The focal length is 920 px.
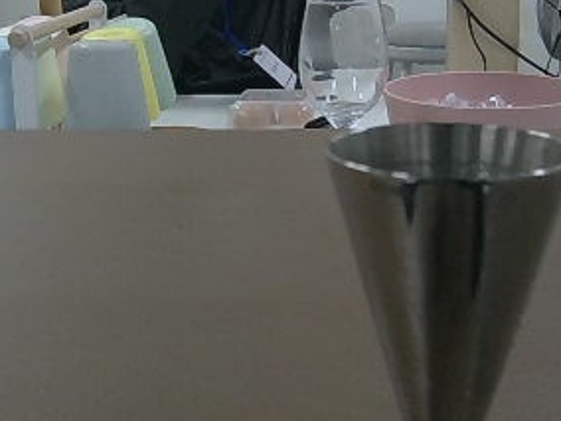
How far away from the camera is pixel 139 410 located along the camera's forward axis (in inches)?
12.44

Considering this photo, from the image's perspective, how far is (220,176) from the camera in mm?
586

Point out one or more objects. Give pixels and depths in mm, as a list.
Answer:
- jigger [449,321]: 167 mm

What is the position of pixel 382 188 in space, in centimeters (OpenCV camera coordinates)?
(1.7, -0.4, 15.8)

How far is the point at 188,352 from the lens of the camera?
355 millimetres

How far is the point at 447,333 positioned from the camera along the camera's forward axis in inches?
6.63

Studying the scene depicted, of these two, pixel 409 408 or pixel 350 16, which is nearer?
pixel 409 408

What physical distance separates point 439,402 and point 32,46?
0.656m

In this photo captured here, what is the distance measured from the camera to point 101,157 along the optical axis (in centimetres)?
63.6

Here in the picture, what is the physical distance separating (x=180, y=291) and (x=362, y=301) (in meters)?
0.081

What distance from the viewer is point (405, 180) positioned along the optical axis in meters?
0.153

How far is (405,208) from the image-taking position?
0.513 feet

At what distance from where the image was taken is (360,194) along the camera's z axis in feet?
0.535

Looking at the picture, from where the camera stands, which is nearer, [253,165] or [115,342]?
[115,342]

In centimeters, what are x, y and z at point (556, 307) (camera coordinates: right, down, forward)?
(11.5, 4.0, 38.4)

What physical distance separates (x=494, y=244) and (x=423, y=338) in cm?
2.4

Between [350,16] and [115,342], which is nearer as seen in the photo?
[115,342]

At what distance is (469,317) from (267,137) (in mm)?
523
